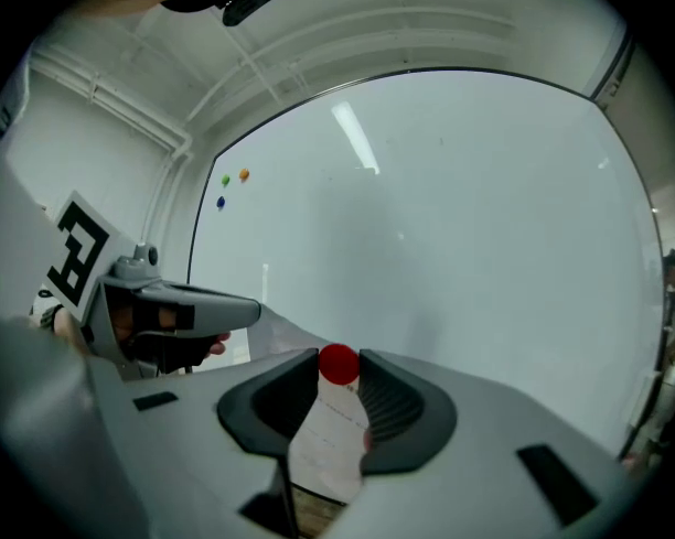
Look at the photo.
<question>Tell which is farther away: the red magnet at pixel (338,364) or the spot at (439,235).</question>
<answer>the spot at (439,235)</answer>
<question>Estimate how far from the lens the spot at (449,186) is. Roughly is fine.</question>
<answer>17 cm</answer>
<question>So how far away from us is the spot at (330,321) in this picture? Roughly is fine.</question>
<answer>21 cm</answer>
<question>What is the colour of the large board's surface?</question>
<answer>The surface of the large board is white.</answer>
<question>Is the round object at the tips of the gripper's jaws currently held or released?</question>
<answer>Held between the jaws.</answer>
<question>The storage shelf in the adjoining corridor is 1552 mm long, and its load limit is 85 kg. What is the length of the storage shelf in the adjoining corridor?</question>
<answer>The storage shelf in the adjoining corridor is 1552 mm long.</answer>
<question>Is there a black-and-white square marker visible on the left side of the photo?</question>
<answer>Yes, there is.</answer>
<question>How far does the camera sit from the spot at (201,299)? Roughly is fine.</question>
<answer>11 cm</answer>
